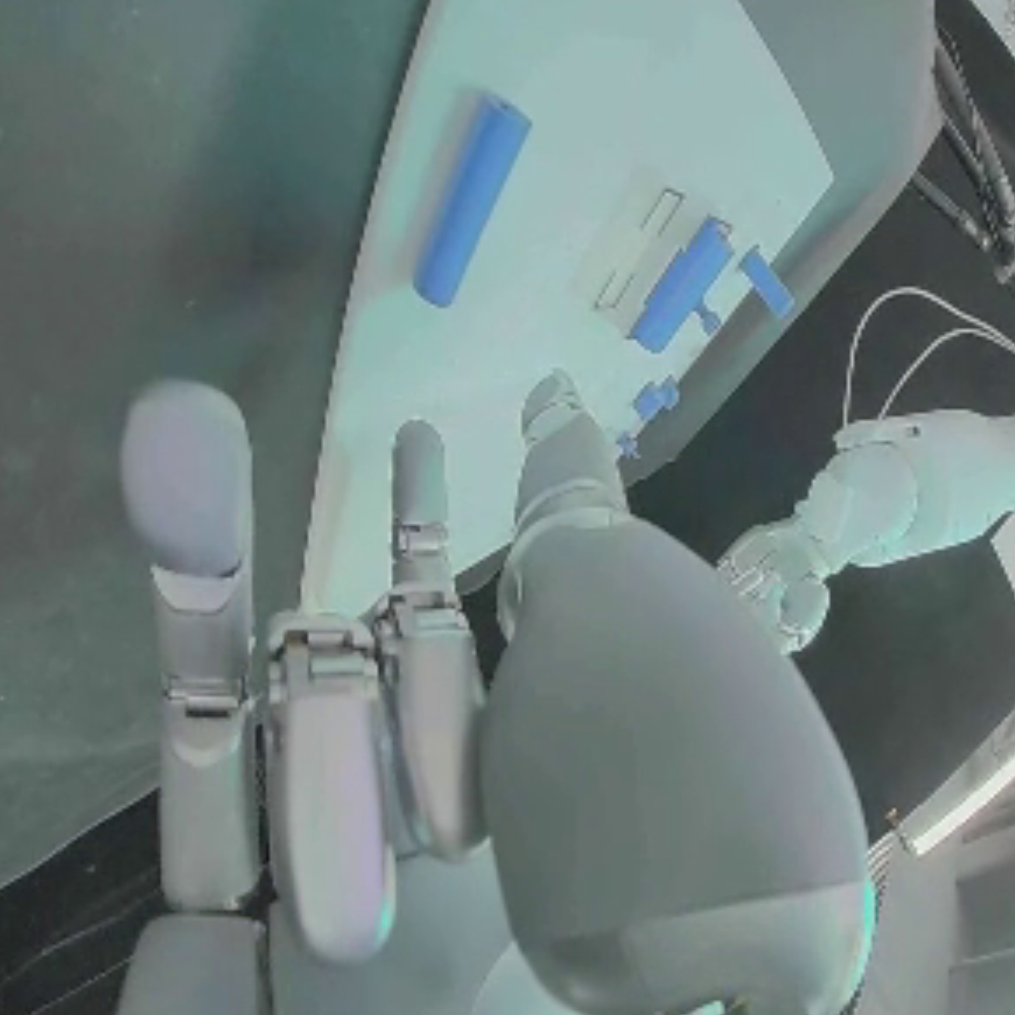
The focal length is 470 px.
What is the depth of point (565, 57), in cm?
10.3
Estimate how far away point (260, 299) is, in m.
0.111
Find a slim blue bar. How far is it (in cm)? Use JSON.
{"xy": [470, 201], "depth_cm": 10.9}
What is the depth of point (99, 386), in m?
0.091
